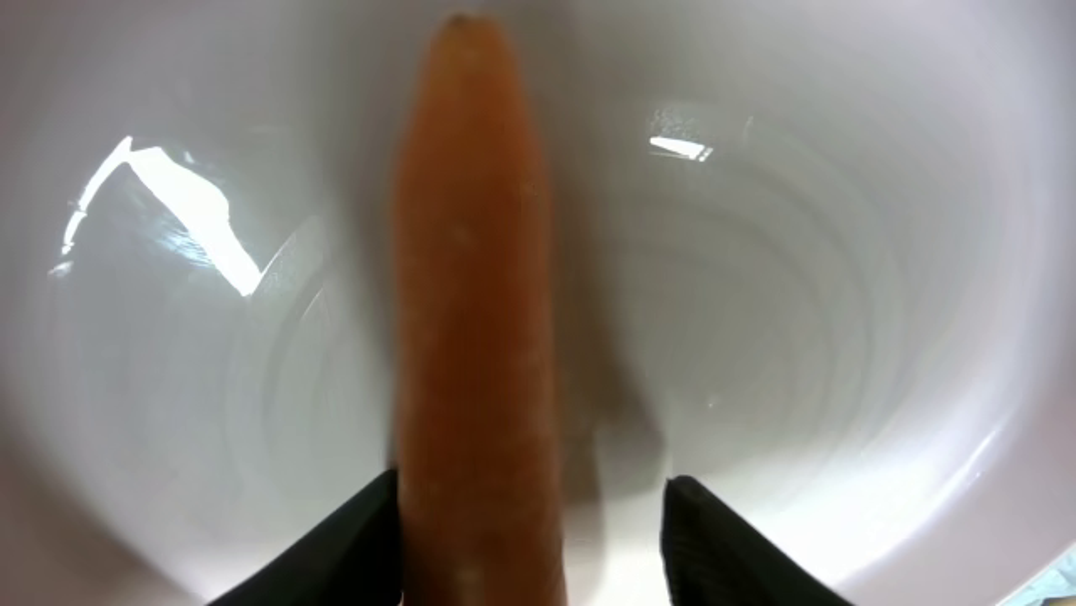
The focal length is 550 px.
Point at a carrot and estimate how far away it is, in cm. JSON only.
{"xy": [476, 418], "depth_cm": 7.8}
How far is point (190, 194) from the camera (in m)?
0.07
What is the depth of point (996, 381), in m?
0.10
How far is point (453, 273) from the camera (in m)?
0.07
